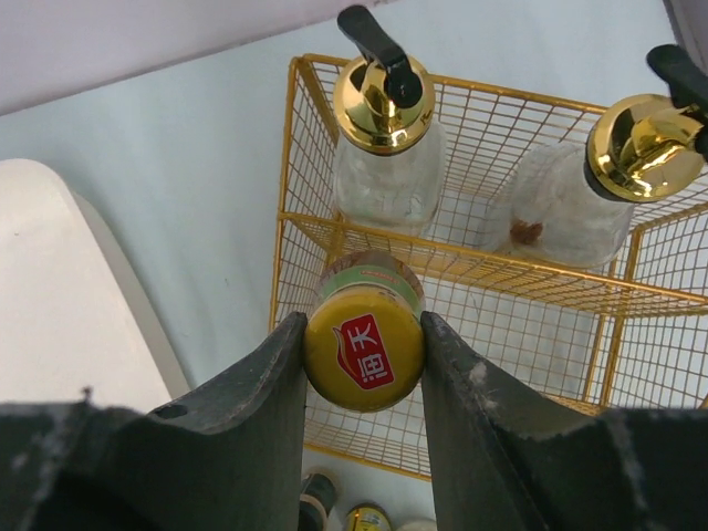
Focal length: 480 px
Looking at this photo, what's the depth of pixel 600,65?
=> 448 millimeters.
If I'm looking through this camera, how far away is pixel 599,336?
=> 419 millimeters.
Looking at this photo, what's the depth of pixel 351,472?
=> 443 millimeters.
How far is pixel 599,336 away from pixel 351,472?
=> 259 millimeters.
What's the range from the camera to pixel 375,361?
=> 122 millimeters.
